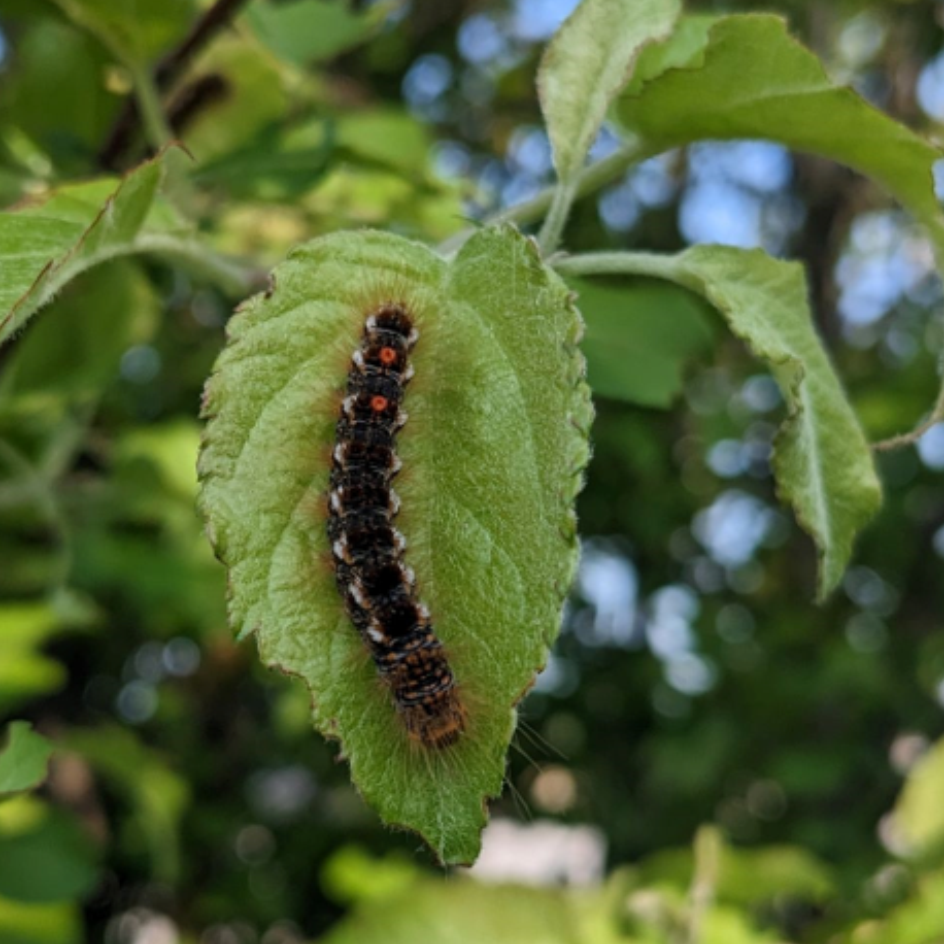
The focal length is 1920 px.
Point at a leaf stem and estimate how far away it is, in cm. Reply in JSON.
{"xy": [617, 262], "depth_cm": 15.7}
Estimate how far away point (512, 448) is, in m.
0.143
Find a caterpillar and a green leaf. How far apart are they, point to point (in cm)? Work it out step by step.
Caterpillar: pixel (382, 538), depth ≈ 15.8 cm
Green leaf: pixel (448, 495), depth ≈ 14.9 cm
Difference in the image plane ≈ 0.6 cm
Depth difference = 15.8 − 14.9 = 0.9 cm
Total distance = √(difference in the image plane² + depth difference²) = √(0.6² + 0.9²) = 1.1 cm
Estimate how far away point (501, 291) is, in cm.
14.4
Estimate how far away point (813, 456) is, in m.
0.151
